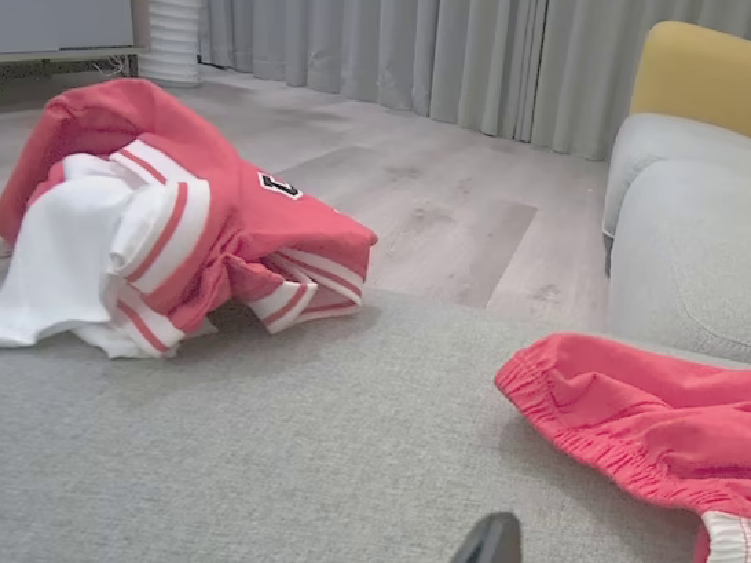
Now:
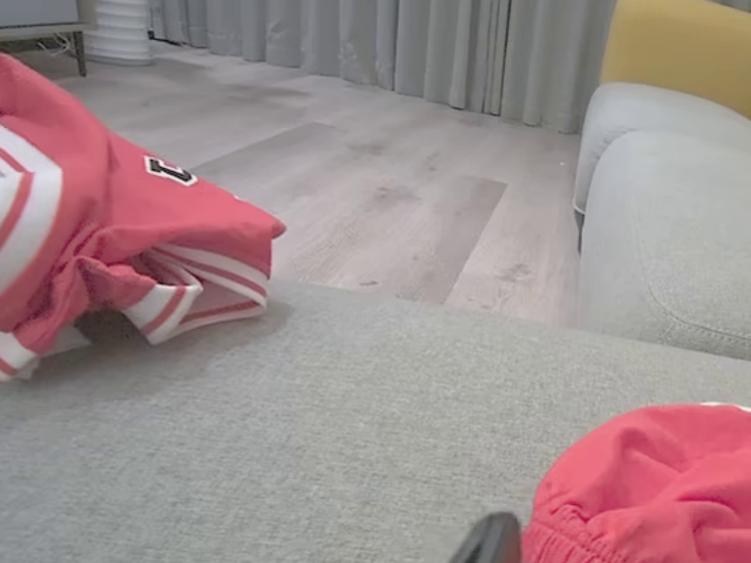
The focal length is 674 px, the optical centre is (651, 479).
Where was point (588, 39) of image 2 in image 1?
[617, 71]
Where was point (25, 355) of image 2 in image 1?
[176, 335]
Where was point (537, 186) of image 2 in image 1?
[566, 211]
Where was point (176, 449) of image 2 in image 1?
[306, 417]
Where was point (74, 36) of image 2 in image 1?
[129, 59]
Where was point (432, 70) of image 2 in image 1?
[466, 98]
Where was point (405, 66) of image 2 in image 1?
[440, 94]
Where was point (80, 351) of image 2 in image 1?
[211, 336]
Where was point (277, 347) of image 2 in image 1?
[374, 340]
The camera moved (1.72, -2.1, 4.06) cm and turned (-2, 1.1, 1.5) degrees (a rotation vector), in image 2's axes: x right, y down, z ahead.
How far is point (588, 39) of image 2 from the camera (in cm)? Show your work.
Same point in image 1: (617, 71)
Lens distortion: too large to triangulate
Depth by eye ≈ 318.4 cm
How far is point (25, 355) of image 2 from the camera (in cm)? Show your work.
Same point in image 1: (176, 335)
Lens distortion: too large to triangulate
Depth by eye ≈ 23.2 cm
